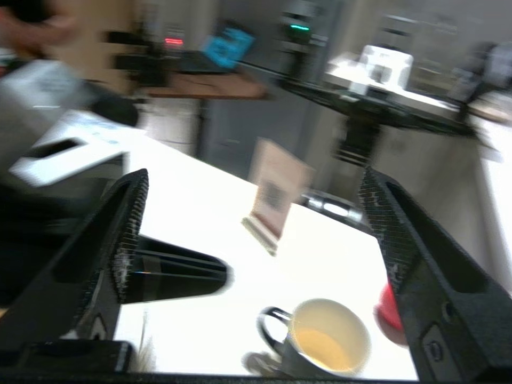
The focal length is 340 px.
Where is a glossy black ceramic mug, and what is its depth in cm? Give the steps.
Position in the image: (324, 350)
Edges: (267, 342), (368, 335)
Size in pixels = sqrt((368 - 267)^2 + (342 - 335)^2) = 101 px
True size: about 11.4 cm
Depth = focal length * true size / size in pixels = 340 * 11.4 / 101 = 38.4 cm
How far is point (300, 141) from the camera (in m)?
1.787
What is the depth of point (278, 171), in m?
0.543
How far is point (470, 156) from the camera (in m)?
1.264
